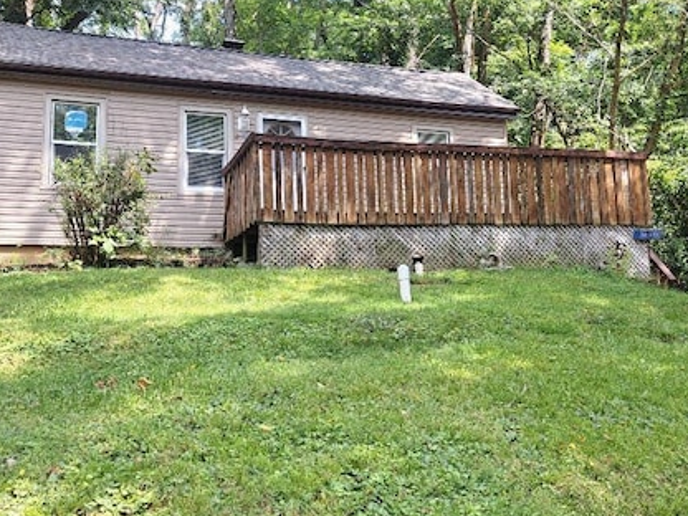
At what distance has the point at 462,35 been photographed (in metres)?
19.6

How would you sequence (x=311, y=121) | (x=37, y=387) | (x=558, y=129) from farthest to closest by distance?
1. (x=558, y=129)
2. (x=311, y=121)
3. (x=37, y=387)

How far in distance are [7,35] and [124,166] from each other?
4.43 metres

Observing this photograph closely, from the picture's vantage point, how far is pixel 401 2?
68.6 ft

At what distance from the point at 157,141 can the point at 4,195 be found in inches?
96.9

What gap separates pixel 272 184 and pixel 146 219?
7.45 ft

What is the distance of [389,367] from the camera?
502 cm

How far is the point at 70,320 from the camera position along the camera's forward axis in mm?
6576

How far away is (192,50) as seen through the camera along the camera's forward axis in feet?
46.1

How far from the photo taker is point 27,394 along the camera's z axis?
4.77m

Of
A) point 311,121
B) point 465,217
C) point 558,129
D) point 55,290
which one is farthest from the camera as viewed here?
point 558,129

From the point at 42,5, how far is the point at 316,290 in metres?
16.9

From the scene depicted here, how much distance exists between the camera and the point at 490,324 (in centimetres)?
631

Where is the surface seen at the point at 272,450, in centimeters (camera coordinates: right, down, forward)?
(-36, 99, 368)

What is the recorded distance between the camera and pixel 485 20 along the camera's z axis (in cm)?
1959

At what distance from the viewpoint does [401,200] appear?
10150 millimetres

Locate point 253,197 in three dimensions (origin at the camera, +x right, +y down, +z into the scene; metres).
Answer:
(-1.21, -0.82, 9.66)

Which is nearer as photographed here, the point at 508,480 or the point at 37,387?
the point at 508,480

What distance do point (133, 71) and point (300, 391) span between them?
877cm

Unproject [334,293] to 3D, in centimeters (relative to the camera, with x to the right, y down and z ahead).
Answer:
(-9, 39, 774)

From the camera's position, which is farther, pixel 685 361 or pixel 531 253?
pixel 531 253

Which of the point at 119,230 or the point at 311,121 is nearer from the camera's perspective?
the point at 119,230

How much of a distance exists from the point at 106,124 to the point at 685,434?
10.2 metres
